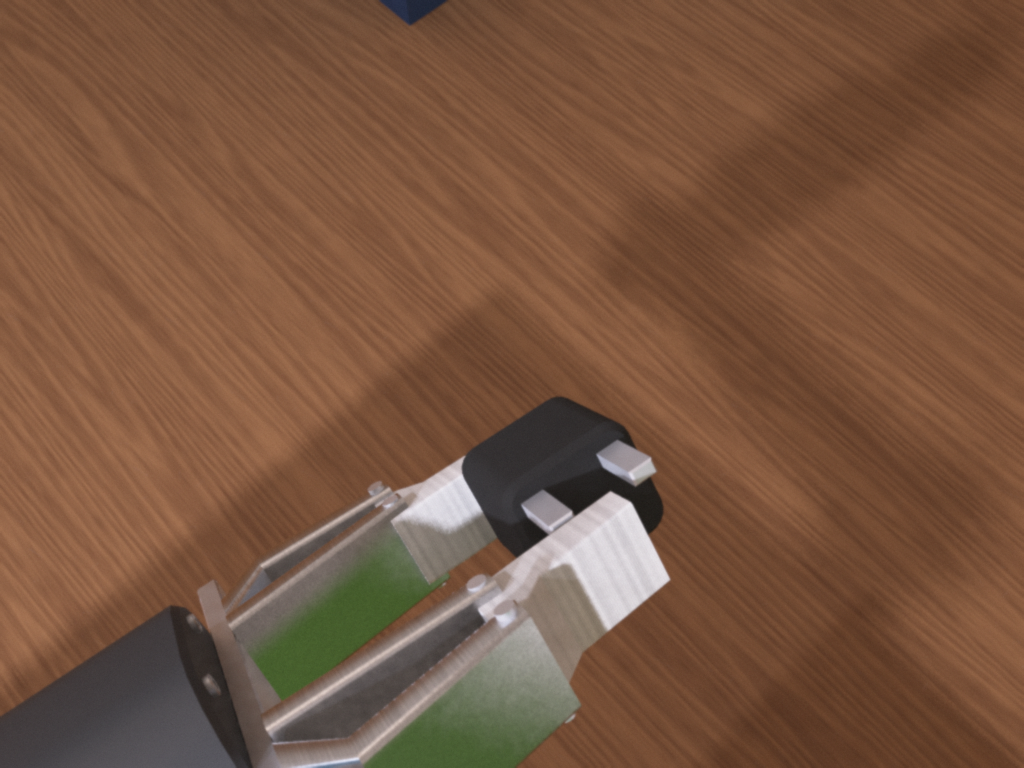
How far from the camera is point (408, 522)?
265 millimetres

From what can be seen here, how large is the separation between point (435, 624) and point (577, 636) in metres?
0.03

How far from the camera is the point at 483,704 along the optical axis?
0.621 feet

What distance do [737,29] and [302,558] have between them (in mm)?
1506

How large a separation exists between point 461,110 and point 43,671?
95.3 cm

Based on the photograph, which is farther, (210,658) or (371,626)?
(371,626)

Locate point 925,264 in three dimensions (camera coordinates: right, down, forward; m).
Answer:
(0.573, -0.165, 1.390)

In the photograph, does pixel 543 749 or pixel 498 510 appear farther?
pixel 543 749

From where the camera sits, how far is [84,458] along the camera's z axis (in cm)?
128.0

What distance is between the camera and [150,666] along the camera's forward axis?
0.687 feet

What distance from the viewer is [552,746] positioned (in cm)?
111.8

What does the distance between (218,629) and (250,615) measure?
0.01 m

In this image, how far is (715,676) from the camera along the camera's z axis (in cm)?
114.9

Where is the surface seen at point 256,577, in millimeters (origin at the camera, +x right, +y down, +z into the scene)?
(-69, 52, 270)

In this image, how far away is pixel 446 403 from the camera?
1307 mm

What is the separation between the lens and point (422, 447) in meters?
1.28

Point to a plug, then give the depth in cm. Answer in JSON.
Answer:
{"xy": [557, 470], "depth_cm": 23.9}
